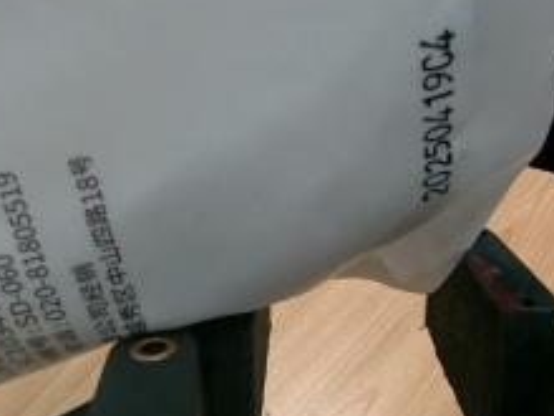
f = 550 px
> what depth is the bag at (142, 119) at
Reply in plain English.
The picture puts the bag at (142, 119) at a depth of 6.1 centimetres.
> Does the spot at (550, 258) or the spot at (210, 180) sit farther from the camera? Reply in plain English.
Between the spot at (210, 180) and the spot at (550, 258), the one that lies farther from the camera is the spot at (550, 258).
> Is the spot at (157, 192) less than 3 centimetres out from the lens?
no
